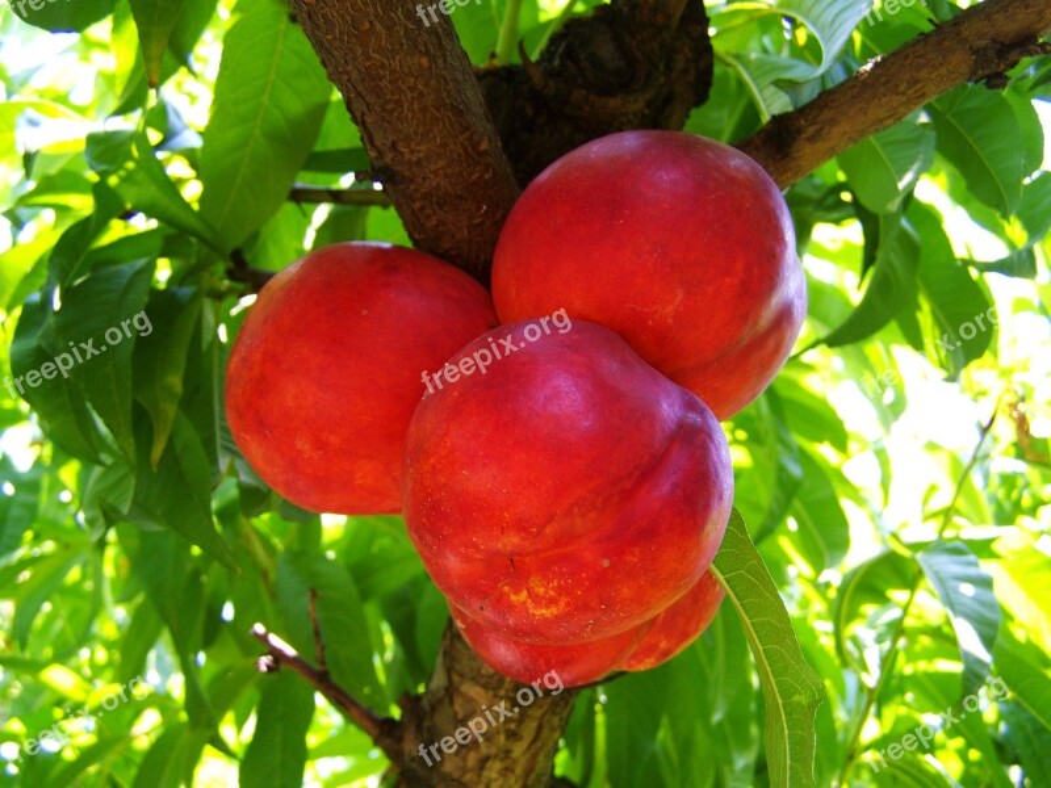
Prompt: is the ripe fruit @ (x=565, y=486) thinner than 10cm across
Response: Yes

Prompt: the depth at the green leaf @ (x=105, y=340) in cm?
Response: Roughly 42.5cm

